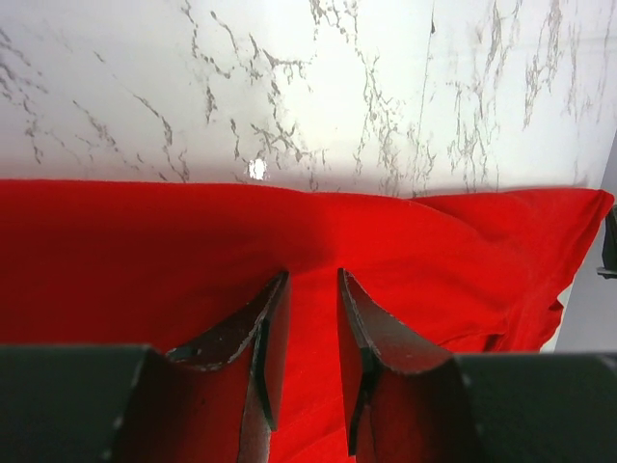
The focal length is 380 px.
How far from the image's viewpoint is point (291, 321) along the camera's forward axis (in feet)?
0.52

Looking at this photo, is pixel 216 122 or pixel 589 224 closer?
pixel 216 122

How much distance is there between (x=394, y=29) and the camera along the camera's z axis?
0.532ft

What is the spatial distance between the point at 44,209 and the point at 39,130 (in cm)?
1.9

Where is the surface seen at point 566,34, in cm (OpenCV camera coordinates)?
(20.4, -16.0, 30.1)

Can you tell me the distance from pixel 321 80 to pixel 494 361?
13.0 cm

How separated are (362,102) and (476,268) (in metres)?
0.17

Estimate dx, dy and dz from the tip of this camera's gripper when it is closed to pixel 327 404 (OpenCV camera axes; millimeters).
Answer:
(8, 68, 41)

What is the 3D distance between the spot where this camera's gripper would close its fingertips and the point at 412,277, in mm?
89

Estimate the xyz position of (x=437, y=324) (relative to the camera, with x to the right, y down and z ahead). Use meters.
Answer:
(0.085, 0.063, 0.261)

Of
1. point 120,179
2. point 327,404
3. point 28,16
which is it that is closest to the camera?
point 28,16

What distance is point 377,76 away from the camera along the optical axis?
0.534ft

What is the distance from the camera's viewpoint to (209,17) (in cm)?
10.8

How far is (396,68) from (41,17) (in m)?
0.13

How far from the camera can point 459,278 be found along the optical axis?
0.847ft

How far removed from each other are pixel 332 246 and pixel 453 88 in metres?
0.12

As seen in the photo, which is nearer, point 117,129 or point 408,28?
point 117,129

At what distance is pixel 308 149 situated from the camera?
147 millimetres

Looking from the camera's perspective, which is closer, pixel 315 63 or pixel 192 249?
pixel 192 249

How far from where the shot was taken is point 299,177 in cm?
14.7

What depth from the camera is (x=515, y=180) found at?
12.10 inches

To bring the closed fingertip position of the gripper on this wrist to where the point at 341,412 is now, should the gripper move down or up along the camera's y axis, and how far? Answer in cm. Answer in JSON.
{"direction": "down", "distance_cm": 7.9}

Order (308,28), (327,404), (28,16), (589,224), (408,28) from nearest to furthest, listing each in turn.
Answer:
(28,16) < (308,28) < (408,28) < (327,404) < (589,224)

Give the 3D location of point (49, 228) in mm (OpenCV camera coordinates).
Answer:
(-63, -1, 89)

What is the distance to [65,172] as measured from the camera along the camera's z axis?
0.09m

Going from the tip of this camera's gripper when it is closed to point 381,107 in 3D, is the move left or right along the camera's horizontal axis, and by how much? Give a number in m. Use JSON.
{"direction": "right", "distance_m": 0.032}

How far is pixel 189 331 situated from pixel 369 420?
0.252 ft
